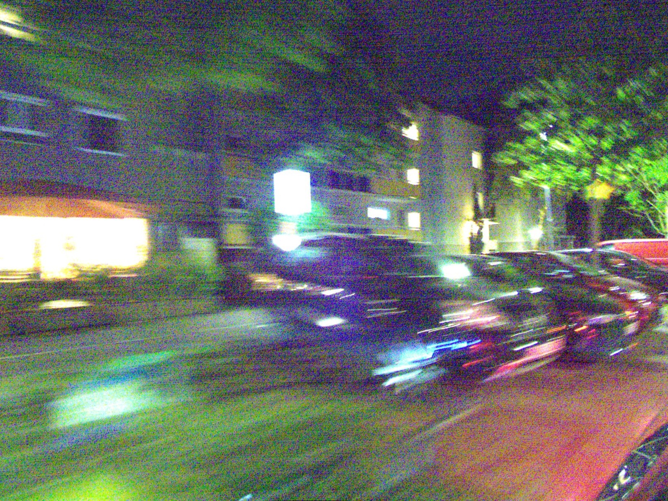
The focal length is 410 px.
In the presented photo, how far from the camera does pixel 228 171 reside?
55.5 ft

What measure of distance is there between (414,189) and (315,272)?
21248mm

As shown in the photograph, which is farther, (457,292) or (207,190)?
(207,190)

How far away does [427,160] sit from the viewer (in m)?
26.5

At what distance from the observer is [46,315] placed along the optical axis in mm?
7618

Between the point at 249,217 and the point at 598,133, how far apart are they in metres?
9.41

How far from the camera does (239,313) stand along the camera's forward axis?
9649 mm

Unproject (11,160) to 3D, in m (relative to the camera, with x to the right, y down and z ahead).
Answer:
(-9.02, -2.40, 11.13)

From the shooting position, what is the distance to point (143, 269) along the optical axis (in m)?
8.95

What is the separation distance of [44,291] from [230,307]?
4501mm

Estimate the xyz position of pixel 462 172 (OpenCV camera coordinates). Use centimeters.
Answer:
(836, -490, 2746)

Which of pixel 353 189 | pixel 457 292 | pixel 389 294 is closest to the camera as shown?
pixel 457 292

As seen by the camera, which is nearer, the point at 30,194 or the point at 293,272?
the point at 293,272

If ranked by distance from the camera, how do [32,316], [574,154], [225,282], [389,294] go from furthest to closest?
[225,282] > [574,154] > [32,316] > [389,294]

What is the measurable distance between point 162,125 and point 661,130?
345 inches

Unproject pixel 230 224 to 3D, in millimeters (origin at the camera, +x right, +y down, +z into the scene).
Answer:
(-4279, -1032, 16921)

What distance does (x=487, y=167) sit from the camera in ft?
97.4

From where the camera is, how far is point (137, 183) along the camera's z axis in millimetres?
13472

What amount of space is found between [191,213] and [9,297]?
797cm

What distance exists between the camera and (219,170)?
53.5ft

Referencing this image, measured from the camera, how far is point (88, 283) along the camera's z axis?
795 cm

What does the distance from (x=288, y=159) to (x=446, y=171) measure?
14592 millimetres

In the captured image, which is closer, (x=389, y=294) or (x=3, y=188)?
(x=389, y=294)
